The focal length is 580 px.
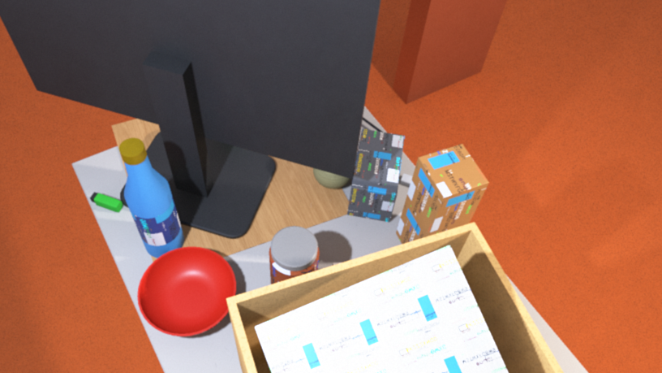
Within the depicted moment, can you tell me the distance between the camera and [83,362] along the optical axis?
1662 millimetres

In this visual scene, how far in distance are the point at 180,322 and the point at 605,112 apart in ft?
6.82

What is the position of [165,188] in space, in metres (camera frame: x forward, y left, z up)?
(0.777, 0.222, -0.002)

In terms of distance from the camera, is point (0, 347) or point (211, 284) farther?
point (0, 347)

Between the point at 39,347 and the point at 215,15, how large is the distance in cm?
141.2

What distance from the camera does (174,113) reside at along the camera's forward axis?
783 millimetres

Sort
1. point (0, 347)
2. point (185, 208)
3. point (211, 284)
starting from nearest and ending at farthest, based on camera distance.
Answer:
point (211, 284), point (185, 208), point (0, 347)

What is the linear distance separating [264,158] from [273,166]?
0.03 meters

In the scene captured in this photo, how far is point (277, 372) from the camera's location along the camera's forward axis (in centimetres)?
57.0

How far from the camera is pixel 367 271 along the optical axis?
26.52 inches

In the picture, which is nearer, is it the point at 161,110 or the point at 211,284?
the point at 161,110

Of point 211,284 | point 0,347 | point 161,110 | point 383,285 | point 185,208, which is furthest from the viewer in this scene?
point 0,347

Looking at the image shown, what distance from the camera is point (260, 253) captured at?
89.7cm

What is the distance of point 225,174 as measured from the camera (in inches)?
37.99

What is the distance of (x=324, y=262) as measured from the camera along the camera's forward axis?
89.5cm

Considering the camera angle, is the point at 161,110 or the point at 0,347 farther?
the point at 0,347

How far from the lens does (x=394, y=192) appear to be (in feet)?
2.89

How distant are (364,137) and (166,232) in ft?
1.12

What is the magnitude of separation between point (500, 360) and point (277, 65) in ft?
1.33

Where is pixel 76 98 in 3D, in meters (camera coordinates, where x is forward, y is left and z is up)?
(0.872, 0.383, 0.132)

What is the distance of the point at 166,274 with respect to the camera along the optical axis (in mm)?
851

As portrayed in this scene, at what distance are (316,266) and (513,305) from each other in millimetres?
269

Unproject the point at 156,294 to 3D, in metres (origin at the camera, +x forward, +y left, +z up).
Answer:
(0.835, 0.251, -0.155)
